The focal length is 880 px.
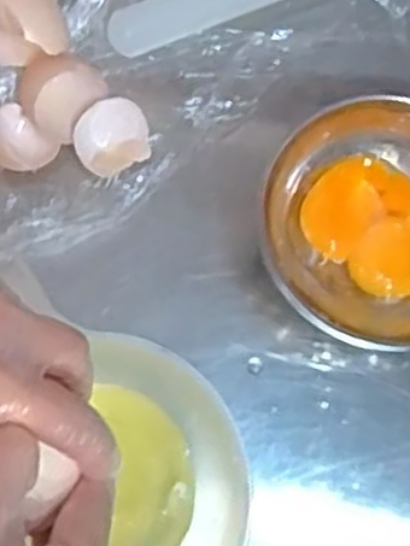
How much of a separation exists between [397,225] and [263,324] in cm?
8.1

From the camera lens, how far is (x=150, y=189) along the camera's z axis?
1.487 feet

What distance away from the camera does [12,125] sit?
0.444 m

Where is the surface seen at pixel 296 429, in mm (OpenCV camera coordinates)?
(43, 74, 440)

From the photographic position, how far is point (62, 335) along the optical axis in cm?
30.4

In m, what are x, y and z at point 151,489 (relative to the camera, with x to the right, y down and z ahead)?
(-0.025, 0.097, 0.415)

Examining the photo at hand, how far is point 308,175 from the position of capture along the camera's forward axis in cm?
43.2

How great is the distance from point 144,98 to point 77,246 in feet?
0.285

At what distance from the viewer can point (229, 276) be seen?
45.3 centimetres

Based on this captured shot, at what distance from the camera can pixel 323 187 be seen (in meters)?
0.433

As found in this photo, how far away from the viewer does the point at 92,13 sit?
0.450 metres

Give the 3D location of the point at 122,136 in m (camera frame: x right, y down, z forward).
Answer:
(-0.043, -0.071, 0.453)

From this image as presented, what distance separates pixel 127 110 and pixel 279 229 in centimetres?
10.0

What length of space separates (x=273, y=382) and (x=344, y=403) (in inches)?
1.41

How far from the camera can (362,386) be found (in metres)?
0.447

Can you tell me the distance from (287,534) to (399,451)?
67mm

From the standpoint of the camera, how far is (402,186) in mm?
440

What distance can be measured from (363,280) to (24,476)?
221 millimetres
